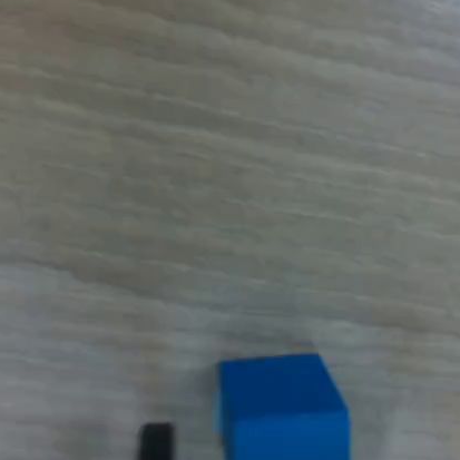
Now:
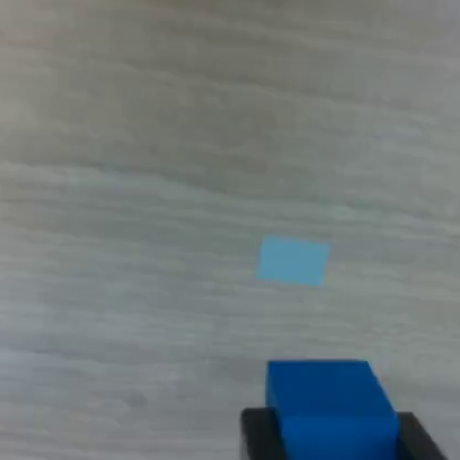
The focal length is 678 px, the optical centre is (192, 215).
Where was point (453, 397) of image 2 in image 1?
out of view
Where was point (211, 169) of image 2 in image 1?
[138, 261]
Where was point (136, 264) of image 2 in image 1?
[12, 410]
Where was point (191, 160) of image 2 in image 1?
[105, 247]
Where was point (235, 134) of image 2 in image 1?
[178, 206]
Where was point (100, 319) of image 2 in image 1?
out of view
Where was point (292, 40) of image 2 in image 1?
[274, 58]
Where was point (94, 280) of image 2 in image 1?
out of view
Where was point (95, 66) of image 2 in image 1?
out of view
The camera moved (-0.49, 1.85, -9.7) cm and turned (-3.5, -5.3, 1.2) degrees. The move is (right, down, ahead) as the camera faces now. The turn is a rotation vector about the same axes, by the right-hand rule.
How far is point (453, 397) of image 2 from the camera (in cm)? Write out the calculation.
Match in image 1: out of view, so can't triangulate
Depth ≈ 29.6 cm
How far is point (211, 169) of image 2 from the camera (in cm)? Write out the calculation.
Match in image 1: (138, 261)
Lens distortion: small
Without the rotation = (138, 261) rotated by (3.5, 5.3, -1.2) degrees = (201, 220)
Disparity in y = 220 - 169 = 51 px
Pixels from centre = 220 - 215 = 5 px
Depth = (focal length * move down - pixels from centre * move ahead) / disparity = (678 * 1.85 - 5 * (-9.7)) / 51 = (1254.3 - (-48.5)) / 51 = 1302.8 / 51 = 25.5 cm
